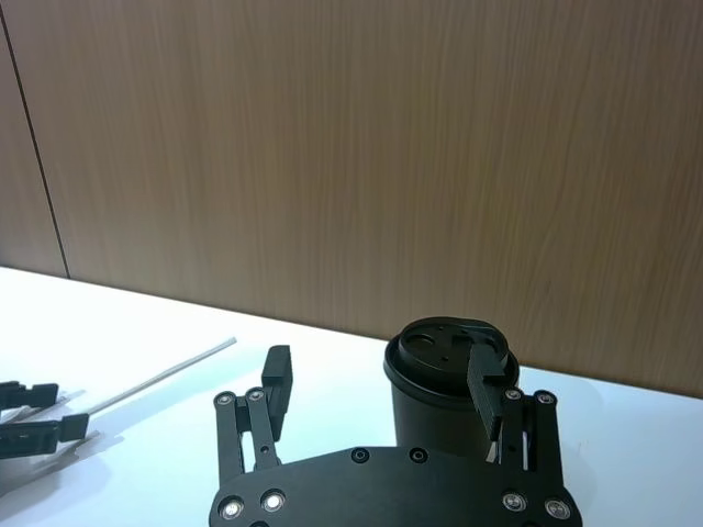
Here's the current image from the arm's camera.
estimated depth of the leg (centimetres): Leg not found.
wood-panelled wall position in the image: (385, 165)
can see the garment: No.
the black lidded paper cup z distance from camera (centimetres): 26.3
